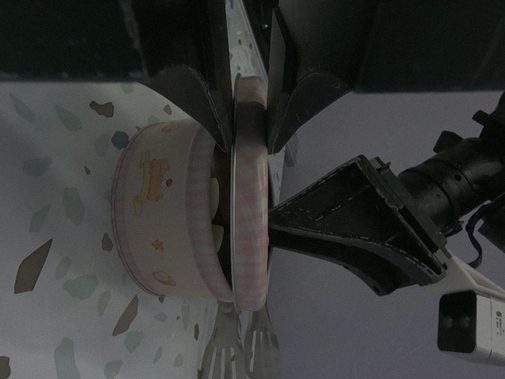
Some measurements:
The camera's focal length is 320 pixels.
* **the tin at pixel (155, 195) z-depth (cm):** 17.3
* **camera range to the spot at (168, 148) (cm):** 18.1
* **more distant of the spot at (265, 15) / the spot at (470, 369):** spot at (265, 15)
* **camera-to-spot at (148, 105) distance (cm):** 23.3
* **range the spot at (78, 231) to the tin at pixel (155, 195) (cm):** 4.5
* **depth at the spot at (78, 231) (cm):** 16.8
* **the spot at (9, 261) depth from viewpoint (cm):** 13.5
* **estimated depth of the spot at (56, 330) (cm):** 15.3
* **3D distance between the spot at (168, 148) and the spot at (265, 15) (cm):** 38.2
